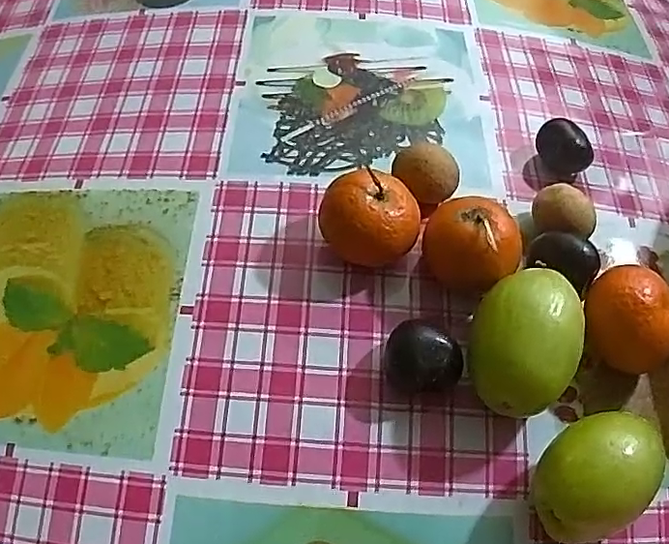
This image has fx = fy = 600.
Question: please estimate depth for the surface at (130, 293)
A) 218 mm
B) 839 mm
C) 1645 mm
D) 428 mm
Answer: A) 218 mm

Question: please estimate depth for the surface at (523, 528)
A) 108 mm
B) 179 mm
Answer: B) 179 mm

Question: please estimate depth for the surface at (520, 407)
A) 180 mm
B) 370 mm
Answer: A) 180 mm

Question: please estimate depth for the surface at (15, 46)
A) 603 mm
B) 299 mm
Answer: B) 299 mm

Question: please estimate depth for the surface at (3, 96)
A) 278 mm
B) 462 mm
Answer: A) 278 mm

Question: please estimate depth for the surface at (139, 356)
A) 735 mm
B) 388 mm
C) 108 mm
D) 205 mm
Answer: D) 205 mm

